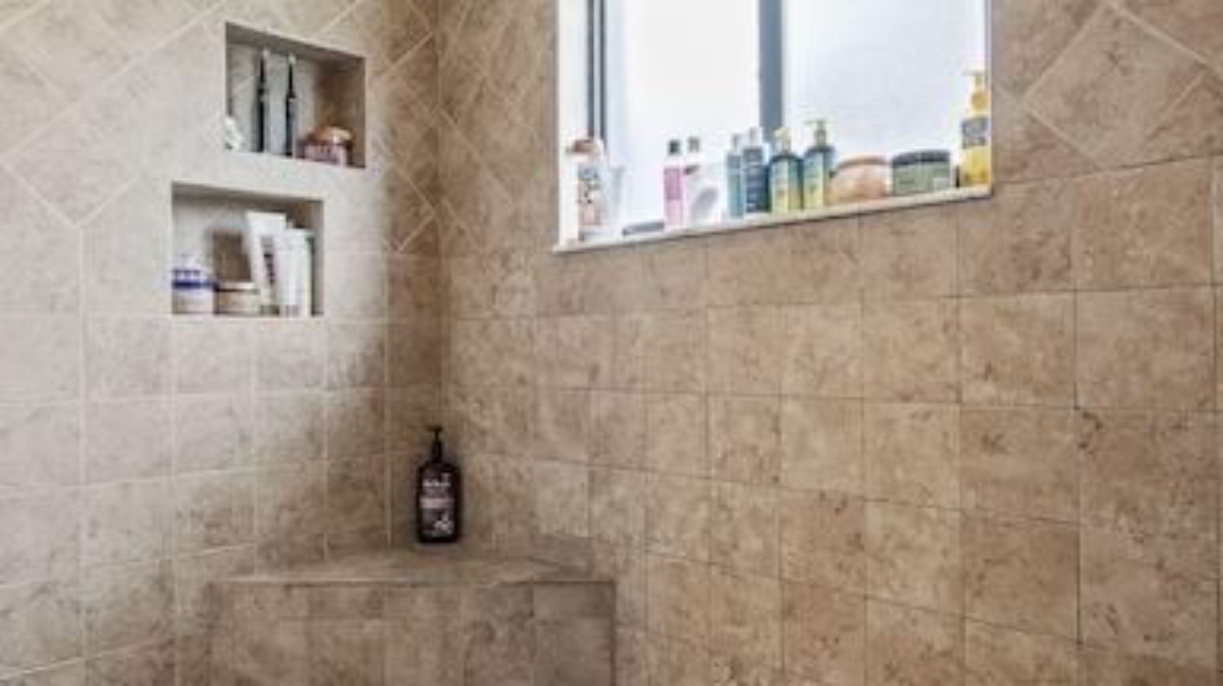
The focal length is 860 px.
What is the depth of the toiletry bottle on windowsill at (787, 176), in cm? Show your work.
Edges: (782, 127), (786, 214)
True span ~ 16.6 cm
Span in pixels = sqrt((786 - 782)**2 + (214 - 127)**2) = 87 px
Distance from the camera = focal length * true span / span in pixels = 860 * 16.6 / 87 = 164.1 cm
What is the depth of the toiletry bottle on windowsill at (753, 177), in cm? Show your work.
Edges: (754, 127), (756, 215)
True span ~ 17.4 cm
Span in pixels = sqrt((756 - 754)**2 + (215 - 127)**2) = 88 px
Distance from the camera = focal length * true span / span in pixels = 860 * 17.4 / 88 = 170.0 cm
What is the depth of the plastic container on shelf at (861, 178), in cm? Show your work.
Edges: (830, 186), (891, 186)
True span ~ 10.9 cm
Span in pixels = 891 - 830 = 61 px
Distance from the camera = focal length * true span / span in pixels = 860 * 10.9 / 61 = 153.7 cm
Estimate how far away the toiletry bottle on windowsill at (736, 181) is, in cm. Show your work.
Edges: (734, 132), (736, 219)
True span ~ 17.7 cm
Span in pixels = sqrt((736 - 734)**2 + (219 - 132)**2) = 87 px
Distance from the camera = focal length * true span / span in pixels = 860 * 17.7 / 87 = 175.0 cm
